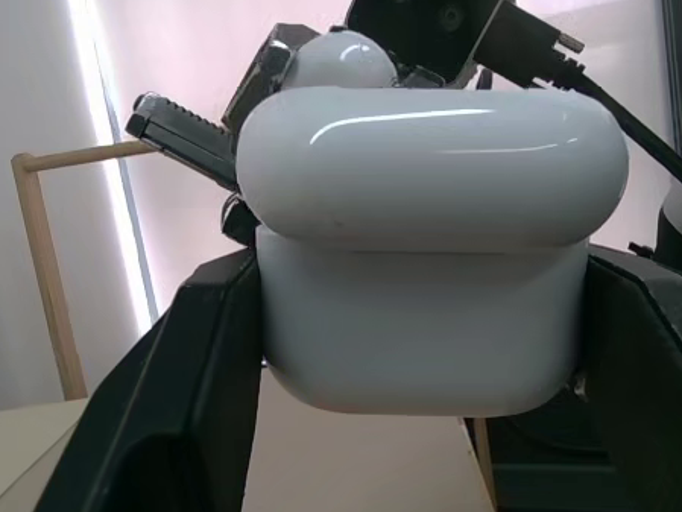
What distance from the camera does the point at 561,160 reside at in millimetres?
73

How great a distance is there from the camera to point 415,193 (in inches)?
2.94

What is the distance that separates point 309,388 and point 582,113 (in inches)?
2.18

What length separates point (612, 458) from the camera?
0.264 ft

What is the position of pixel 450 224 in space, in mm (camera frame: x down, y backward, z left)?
(-4, -77, -14)

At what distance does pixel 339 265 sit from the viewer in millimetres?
87

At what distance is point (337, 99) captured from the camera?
0.078m

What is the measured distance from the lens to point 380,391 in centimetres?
9.0

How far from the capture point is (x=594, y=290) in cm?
8.7

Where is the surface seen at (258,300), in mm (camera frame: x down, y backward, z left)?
(7, -93, 13)

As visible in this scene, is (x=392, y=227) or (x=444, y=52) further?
(x=444, y=52)

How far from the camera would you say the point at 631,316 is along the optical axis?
0.253 feet

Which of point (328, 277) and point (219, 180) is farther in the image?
point (219, 180)

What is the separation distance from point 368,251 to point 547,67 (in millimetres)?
134

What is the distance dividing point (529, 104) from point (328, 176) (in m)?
0.027

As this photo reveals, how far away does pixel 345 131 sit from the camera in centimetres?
7.5

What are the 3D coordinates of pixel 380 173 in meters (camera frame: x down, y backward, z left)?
(-0.010, -0.074, -0.005)

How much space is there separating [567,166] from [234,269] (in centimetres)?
4.8

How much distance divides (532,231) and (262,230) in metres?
0.039

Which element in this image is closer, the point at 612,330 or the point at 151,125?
the point at 612,330

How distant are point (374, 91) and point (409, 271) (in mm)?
26
